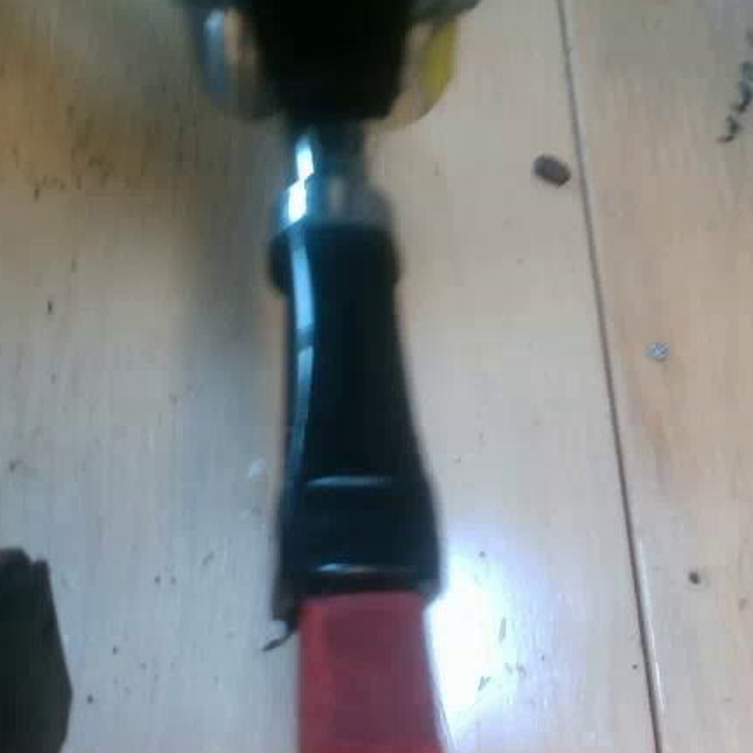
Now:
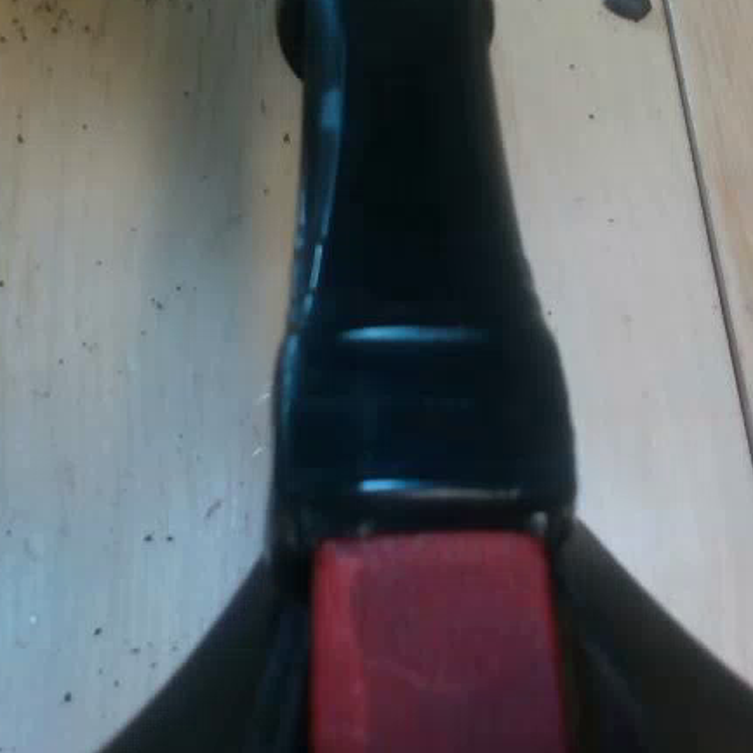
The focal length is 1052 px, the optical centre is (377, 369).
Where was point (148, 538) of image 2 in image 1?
[157, 579]
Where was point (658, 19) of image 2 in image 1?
[575, 185]
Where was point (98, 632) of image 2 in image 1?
[115, 649]
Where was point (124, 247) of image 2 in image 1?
[149, 352]
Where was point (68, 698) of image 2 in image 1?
[90, 699]
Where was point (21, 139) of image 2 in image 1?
[74, 265]
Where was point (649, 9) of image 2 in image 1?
[569, 177]
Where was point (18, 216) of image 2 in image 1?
[69, 325]
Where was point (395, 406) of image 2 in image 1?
moved
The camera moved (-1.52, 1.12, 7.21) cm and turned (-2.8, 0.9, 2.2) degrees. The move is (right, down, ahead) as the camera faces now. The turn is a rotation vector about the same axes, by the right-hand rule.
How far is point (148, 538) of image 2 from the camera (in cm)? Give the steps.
Match in image 1: (157, 579)
Lens distortion: small
With the camera's turn undone = (157, 579) rotated by (2.8, -0.9, -2.2) degrees = (149, 535)
Shift in y = 535 - 538 = -3 px, too small to triangulate
Depth by eye ≈ 23.5 cm
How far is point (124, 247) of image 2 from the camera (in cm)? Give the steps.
Match in image 1: (149, 352)
Lens distortion: small
With the camera's turn undone = (149, 352) rotated by (2.8, -0.9, -2.2) degrees = (130, 309)
Shift in y = 309 - 247 = 62 px
Pixels from centre = 309 - 369 = -60 px
Depth = (focal length * move down - pixels from centre * move ahead) / shift = (1052 * 1.12 - (-60) * 7.21) / 62 = (1178.24 - (-432.6)) / 62 = 1610.84 / 62 = 26.0 cm
